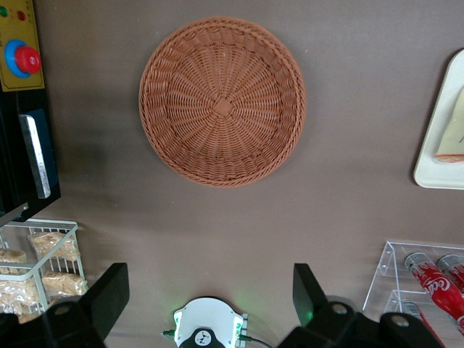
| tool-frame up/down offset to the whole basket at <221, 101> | up by 133 millimeters |
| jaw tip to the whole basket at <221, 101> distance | 411 millimeters |
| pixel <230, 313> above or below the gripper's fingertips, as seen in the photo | below |
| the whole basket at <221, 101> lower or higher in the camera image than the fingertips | higher |
